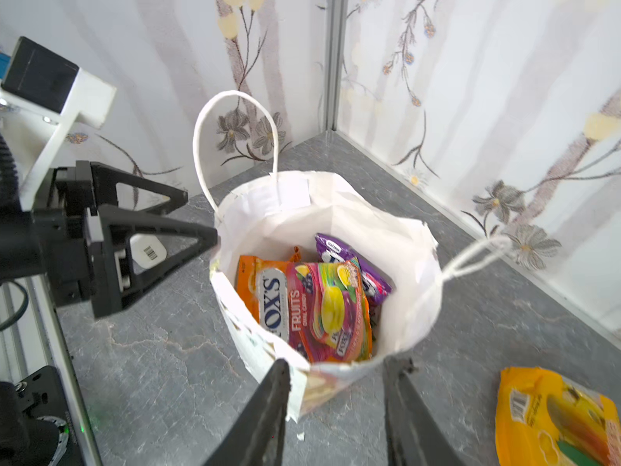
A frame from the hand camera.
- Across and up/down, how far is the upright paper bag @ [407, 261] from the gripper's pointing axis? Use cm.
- 9.0 centimetres right, 9.0 centimetres down
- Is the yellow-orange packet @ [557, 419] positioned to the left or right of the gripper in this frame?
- Right
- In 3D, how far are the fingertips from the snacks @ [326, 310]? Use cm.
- About 23.4 centimetres
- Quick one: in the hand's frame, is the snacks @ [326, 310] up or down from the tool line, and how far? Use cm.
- 14.6 centimetres down
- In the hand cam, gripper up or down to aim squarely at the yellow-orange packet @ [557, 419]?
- Down
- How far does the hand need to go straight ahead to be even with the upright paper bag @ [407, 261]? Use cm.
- About 19.6 centimetres
